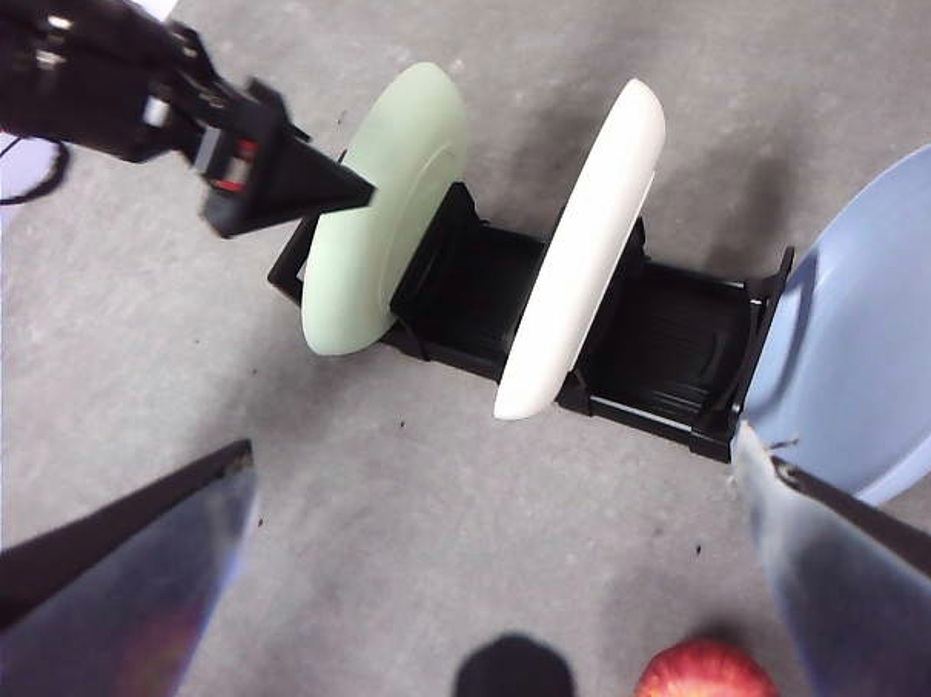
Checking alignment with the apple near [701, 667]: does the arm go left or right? Right.
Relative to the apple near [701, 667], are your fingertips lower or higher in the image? Higher.
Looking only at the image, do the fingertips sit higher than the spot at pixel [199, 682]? Yes.
